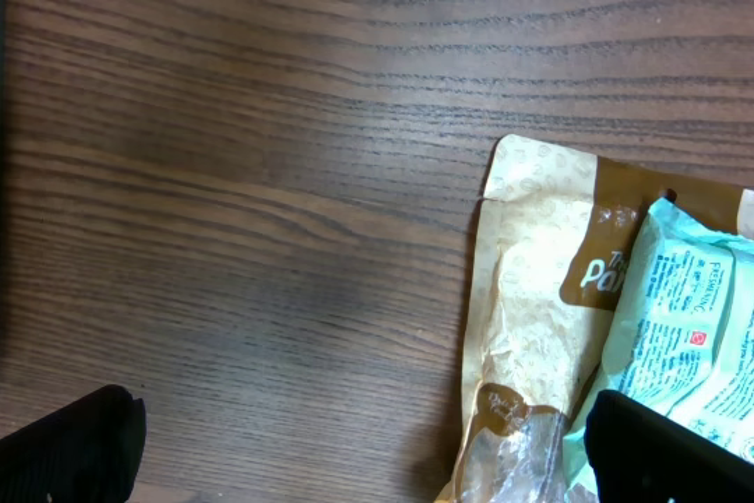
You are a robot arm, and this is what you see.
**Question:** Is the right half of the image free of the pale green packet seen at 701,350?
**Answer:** No

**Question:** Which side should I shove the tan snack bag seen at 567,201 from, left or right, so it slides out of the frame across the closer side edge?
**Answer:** Left

